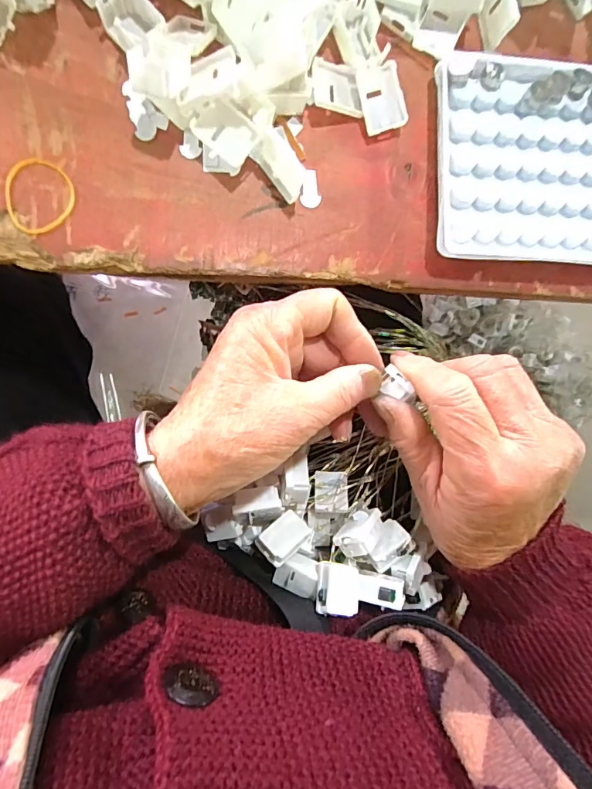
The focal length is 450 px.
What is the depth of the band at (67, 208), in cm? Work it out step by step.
Edge pixels: (36, 157), (36, 237)
True size: about 3.5 cm
Apparent size = 237 - 157 = 80 px
Distance from the camera = focal length * true size / apparent size = 450 * 3.5 / 80 = 19.7 cm
